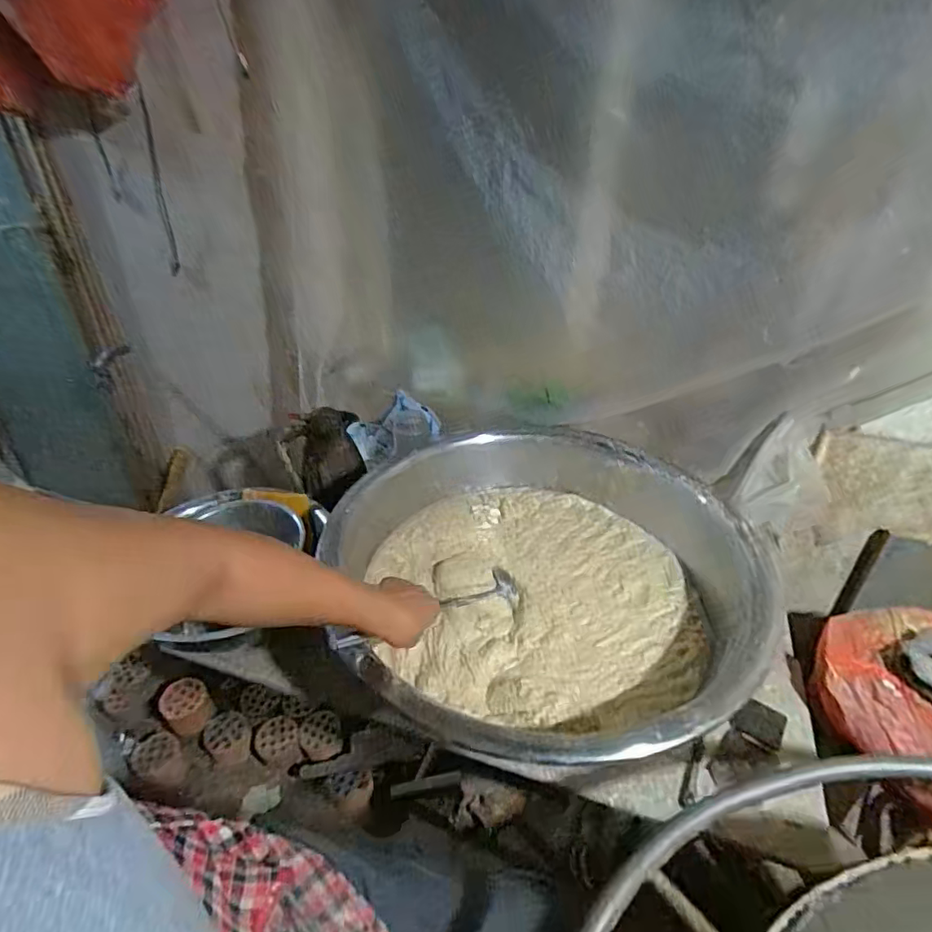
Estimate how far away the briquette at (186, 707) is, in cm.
127.9
